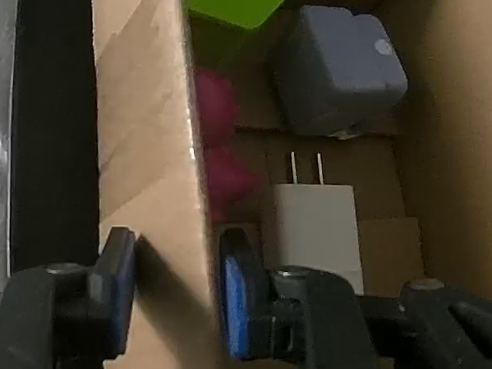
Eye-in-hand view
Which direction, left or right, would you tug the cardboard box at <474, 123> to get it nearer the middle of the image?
left

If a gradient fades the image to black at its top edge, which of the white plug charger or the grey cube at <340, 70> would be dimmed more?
the grey cube

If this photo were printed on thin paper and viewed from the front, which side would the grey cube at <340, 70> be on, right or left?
right

